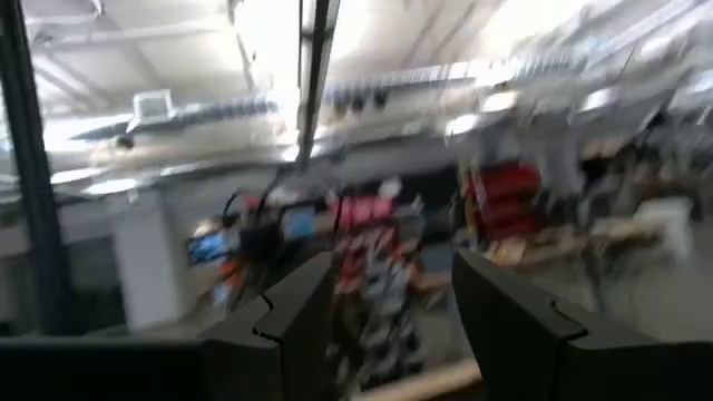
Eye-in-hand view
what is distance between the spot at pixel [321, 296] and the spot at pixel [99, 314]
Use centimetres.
585 centimetres
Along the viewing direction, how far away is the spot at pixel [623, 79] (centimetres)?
462 centimetres
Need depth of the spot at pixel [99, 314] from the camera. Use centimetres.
463 centimetres
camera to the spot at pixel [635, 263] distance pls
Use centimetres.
355 centimetres
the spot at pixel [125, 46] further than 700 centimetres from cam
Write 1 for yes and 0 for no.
0
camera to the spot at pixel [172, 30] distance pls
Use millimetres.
2998 millimetres
